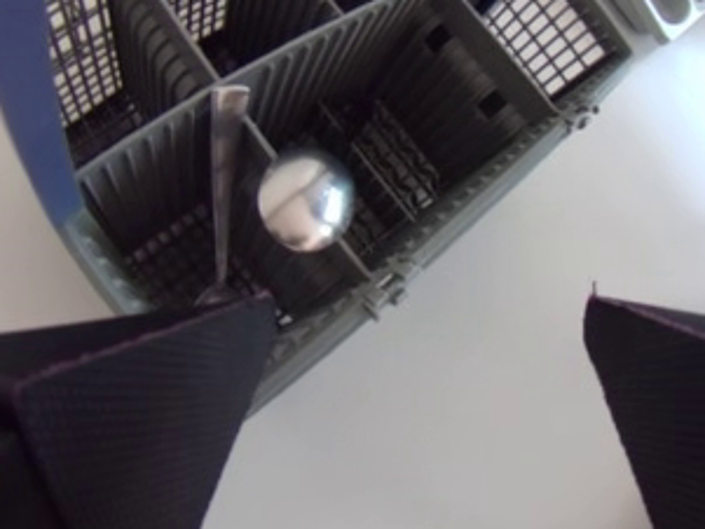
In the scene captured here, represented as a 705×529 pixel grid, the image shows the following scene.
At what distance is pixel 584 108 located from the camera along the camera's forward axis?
0.587 feet

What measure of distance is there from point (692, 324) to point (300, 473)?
20.9 centimetres

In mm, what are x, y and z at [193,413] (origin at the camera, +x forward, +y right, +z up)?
(85, -27, -26)

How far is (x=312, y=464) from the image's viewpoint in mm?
245

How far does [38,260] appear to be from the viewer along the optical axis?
225 millimetres

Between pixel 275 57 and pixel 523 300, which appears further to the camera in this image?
pixel 523 300

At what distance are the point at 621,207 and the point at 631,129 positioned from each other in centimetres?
6.8

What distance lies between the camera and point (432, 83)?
0.721 feet

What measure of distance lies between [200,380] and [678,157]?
404mm

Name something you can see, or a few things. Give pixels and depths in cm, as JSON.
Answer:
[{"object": "spoon", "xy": [300, 200], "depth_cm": 14.7}]

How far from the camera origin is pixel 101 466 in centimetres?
5.8

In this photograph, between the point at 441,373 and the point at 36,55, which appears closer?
the point at 36,55

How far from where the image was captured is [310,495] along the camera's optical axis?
242 millimetres

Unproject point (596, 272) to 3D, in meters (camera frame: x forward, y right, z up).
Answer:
(0.313, 0.153, -0.009)

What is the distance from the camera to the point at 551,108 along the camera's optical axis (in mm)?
186

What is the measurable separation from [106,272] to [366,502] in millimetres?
179

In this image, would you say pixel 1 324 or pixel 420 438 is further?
pixel 420 438

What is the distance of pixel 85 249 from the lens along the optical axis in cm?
12.7
